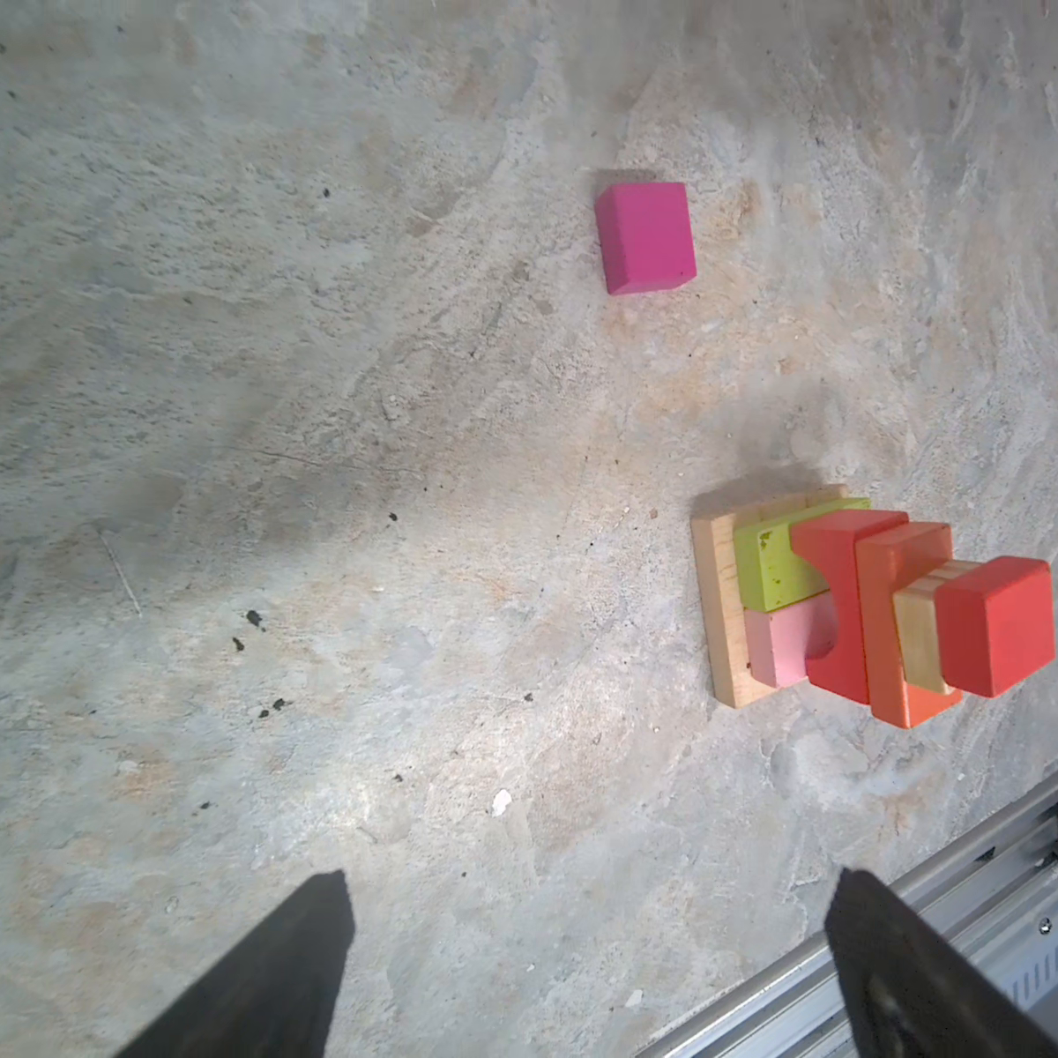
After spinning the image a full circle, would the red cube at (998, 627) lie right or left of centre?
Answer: Right.
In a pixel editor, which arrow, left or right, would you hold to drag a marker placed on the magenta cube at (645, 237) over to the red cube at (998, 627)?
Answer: Right.
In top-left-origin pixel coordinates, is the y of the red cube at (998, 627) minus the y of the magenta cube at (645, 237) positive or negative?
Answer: Positive.
